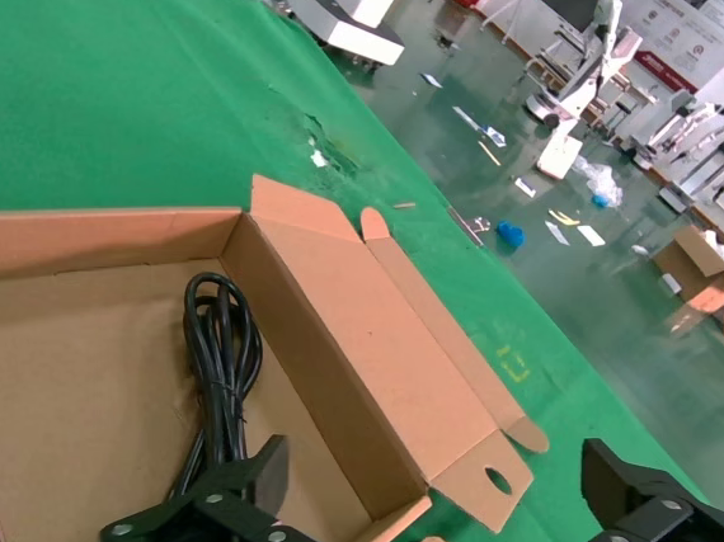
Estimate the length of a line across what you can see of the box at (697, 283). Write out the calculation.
Physical size ≈ 39.3 cm
Opposite edges: (684, 298), (721, 258)
Apparent size = √((721 − 684)² + (298 − 258)²) = 54 px
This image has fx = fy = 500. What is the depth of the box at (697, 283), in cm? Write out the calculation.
Distance = focal length × physical size ÷ apparent size = 500 × 39.3 ÷ 54 = 363.9 cm
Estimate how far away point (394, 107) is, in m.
3.04
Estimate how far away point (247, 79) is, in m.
0.63
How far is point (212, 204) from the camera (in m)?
0.44
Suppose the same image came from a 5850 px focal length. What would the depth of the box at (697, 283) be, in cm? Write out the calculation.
Distance = focal length × physical size ÷ apparent size = 5850 × 39.3 ÷ 54 = 4257.5 cm
